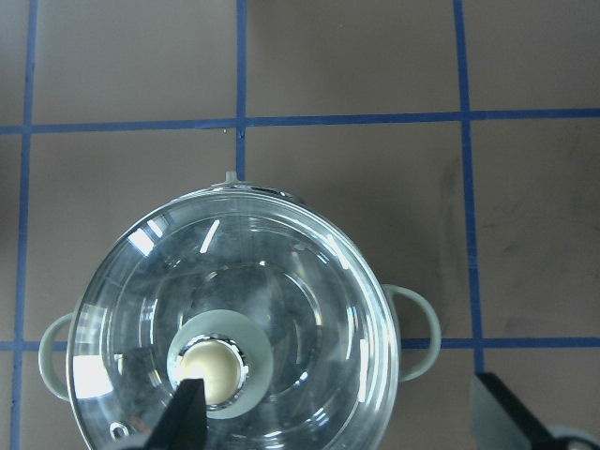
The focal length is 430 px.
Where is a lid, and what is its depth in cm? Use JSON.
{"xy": [232, 288], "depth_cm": 40.2}
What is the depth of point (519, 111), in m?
0.46
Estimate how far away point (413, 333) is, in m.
0.44
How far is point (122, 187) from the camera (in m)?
0.47
